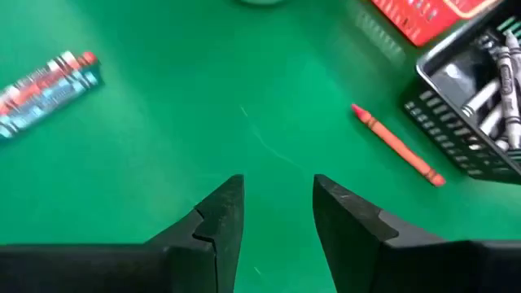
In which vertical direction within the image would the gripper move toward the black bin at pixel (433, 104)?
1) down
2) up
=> 2
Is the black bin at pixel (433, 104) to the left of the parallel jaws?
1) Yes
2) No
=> 2
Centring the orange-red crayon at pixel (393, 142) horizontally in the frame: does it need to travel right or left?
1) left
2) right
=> 1
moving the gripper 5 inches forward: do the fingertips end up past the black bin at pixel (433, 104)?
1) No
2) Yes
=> 2
